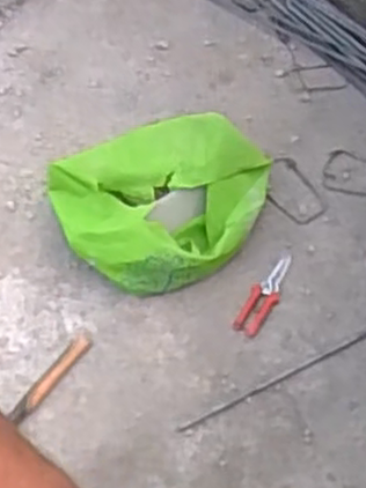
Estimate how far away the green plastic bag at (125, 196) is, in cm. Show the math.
Edge pixels: (67, 244), (271, 160)
Physical size ≈ 40.1 cm
Size in the image = √((271 - 67)² + (244 - 160)²) = 221 px
Focal length ≈ 830 px
Distance from the camera = focal length × physical size / size in the image = 830 × 40.1 / 221 = 150.6 cm
